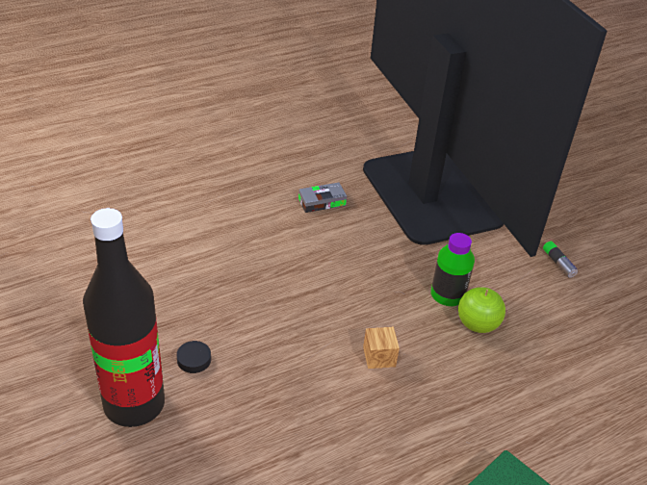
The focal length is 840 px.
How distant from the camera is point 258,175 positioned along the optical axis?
138.7 cm

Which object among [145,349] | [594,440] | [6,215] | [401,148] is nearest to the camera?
[145,349]

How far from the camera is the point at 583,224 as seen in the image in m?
1.344

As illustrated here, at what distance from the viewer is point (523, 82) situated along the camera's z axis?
105.6cm

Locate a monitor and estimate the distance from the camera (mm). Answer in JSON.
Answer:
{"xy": [481, 111], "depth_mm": 1165}

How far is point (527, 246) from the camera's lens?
1.126 metres

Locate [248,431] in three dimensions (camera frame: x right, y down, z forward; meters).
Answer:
(-0.091, 0.230, 1.014)

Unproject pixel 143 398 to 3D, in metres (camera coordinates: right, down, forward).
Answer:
(-0.211, 0.184, 0.980)

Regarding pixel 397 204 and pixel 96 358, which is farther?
pixel 397 204

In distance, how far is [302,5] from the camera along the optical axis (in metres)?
1.848

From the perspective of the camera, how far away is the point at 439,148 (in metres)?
1.274

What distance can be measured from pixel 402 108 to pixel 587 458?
0.770 meters

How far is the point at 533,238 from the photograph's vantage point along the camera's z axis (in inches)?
43.55

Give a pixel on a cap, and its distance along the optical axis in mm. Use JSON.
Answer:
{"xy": [194, 357], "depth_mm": 1076}

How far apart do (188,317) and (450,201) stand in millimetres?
472

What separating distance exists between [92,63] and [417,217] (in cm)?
73.4

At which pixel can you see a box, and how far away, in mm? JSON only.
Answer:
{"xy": [322, 197], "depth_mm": 1319}

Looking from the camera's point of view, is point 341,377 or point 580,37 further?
point 341,377

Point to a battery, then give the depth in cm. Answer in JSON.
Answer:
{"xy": [560, 259], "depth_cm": 125.5}

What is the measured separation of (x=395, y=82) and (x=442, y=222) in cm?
26.7

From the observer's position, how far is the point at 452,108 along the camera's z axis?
1.228 metres
